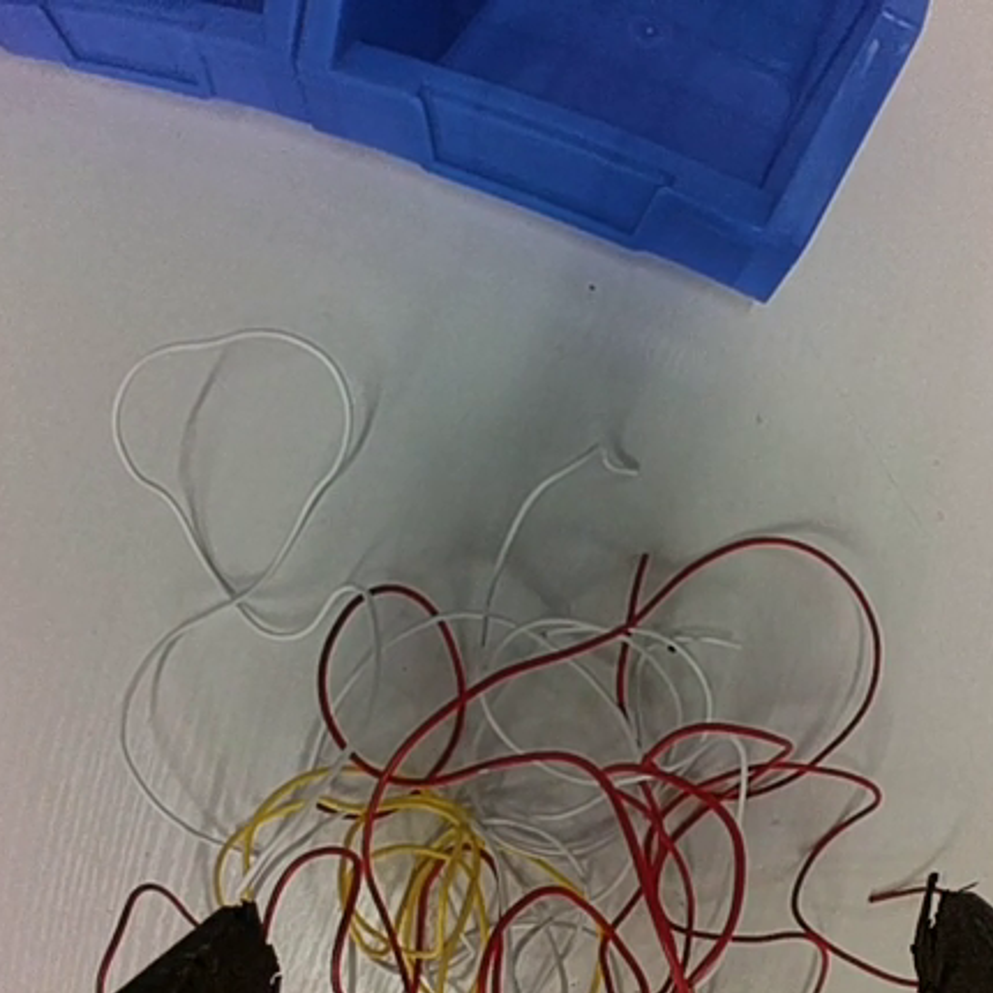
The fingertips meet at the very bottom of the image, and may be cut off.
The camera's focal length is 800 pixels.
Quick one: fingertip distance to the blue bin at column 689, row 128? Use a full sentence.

The blue bin at column 689, row 128 sits 26.4 cm from the gripper's fingertips.

